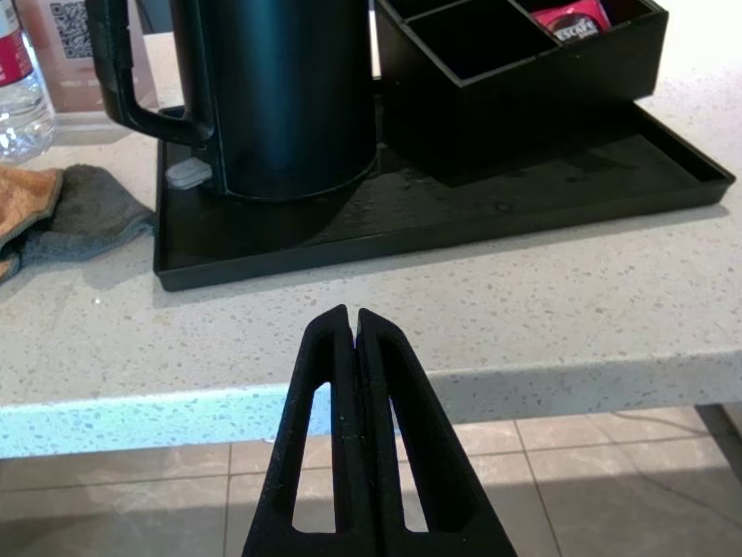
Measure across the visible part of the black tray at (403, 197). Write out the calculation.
Physical size ≈ 37.2 cm
Edges: (159, 217), (727, 171)
Apparent size = sqrt((727 - 159)^2 + (217 - 171)^2) = 570 px
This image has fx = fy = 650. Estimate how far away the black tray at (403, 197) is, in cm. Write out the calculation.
Depth = focal length * physical size / apparent size = 650 * 37.2 / 570 = 42.4 cm
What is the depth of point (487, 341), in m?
0.347
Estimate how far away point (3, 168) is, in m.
0.453
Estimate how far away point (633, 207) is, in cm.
40.4
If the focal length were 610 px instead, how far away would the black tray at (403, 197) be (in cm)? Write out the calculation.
Depth = focal length * physical size / apparent size = 610 * 37.2 / 570 = 39.8 cm
